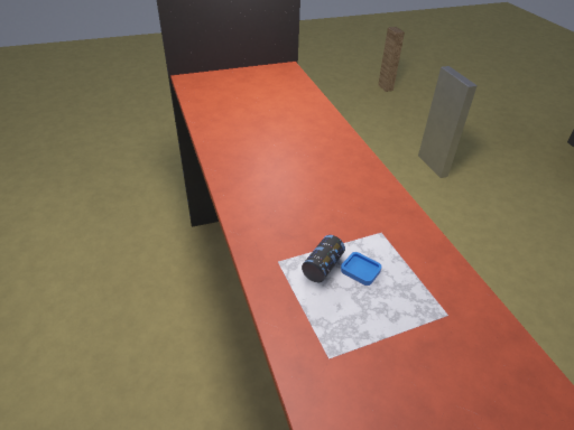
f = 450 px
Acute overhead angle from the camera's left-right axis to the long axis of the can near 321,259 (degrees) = 58
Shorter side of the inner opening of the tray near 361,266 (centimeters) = 6
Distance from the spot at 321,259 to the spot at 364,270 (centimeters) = 13
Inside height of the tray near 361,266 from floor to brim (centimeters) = 1
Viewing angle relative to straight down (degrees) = 49
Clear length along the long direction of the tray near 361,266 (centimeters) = 7
